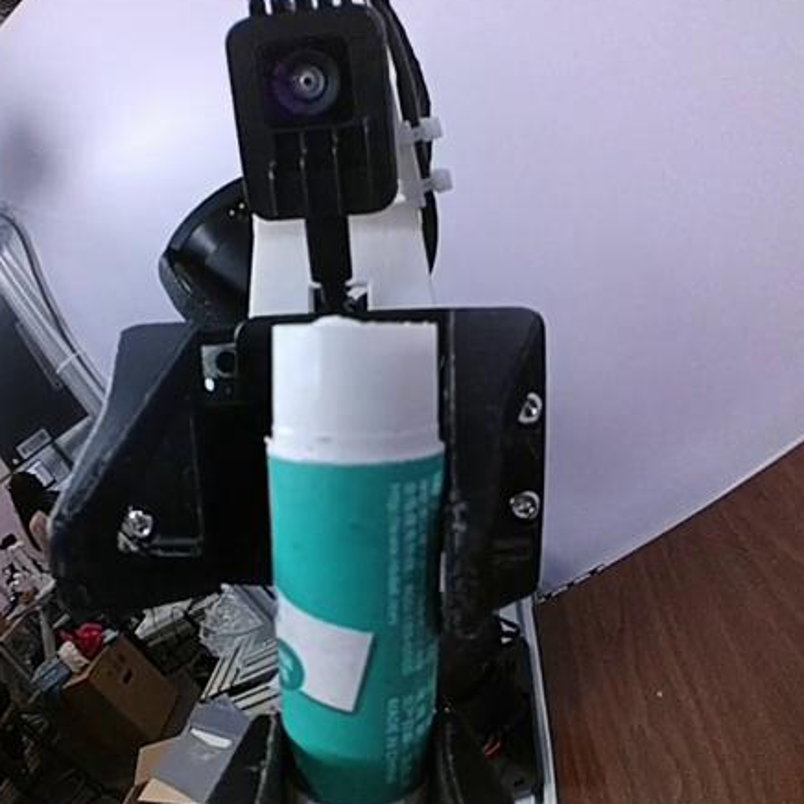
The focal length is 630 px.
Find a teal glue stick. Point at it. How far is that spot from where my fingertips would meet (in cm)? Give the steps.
Where the fingertips would meet: at (356, 745), depth ≈ 9.2 cm
Teal glue stick: at (356, 452), depth ≈ 6.9 cm
Forward = object depth - fingertip depth = 6.9 - 9.2 = -2.3 cm
Right of the fingertips ≈ -0.1 cm
Down from the fingertips ≈ -5.0 cm
Distance = √(forward² + right² + down²) = √((-2.3)² + (-0.1)² + (-5.0)²) = 5.5 cm
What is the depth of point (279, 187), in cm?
13.3
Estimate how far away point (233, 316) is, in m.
0.225
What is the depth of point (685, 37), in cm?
49.4
